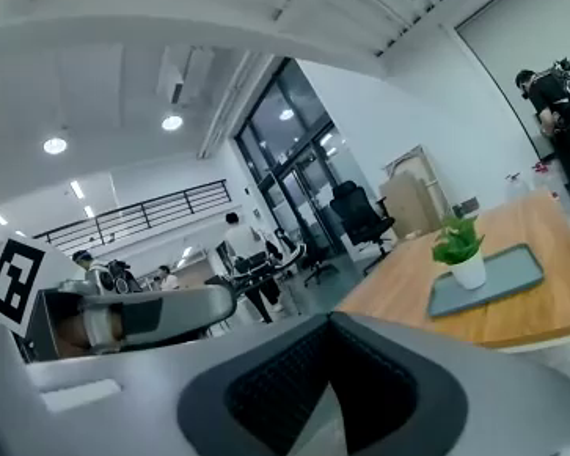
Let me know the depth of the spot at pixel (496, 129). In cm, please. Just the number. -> 203.5
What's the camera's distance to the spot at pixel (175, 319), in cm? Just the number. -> 15.8
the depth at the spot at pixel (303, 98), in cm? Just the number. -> 459.5
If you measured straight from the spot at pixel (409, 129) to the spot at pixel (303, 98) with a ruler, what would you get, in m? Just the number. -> 2.576
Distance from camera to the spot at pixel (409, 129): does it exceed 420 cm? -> nope
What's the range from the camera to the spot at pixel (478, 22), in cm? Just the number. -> 170.9
